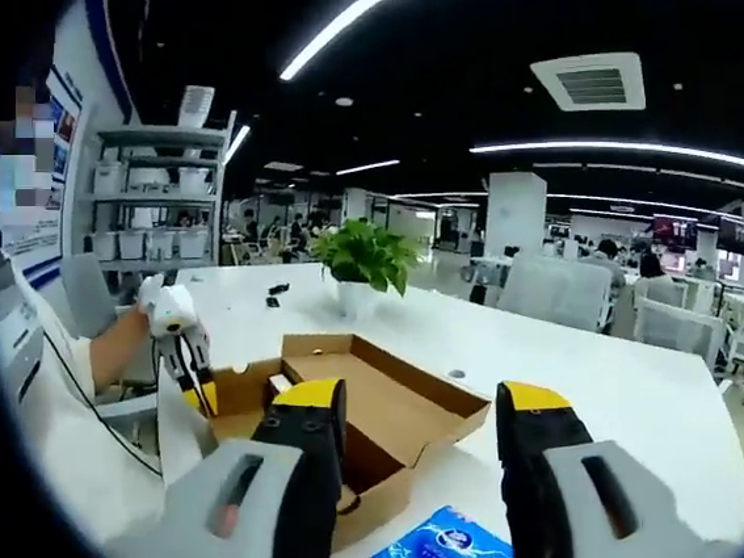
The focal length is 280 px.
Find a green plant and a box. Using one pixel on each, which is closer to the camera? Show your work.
Green plant: at (361, 252), depth: about 86.8 cm
Box: at (406, 414), depth: about 32.8 cm
Compare the depths: 32.8 < 86.8
Closer to the camera: box
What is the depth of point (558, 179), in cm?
500.4
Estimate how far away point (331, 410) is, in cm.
8.4
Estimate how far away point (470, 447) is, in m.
0.346
